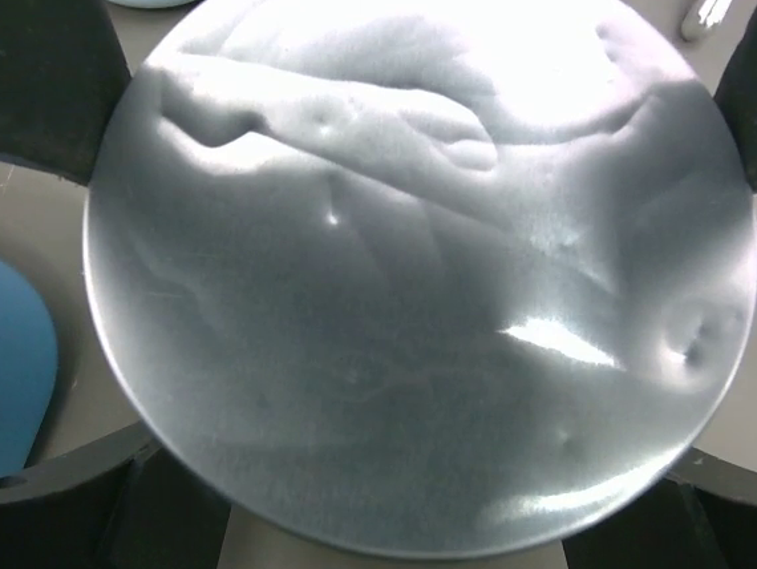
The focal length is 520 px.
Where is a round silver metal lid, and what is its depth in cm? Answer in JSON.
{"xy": [421, 233], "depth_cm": 6.2}
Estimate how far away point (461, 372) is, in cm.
6.0
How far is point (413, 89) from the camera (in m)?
0.07
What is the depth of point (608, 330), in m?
0.06
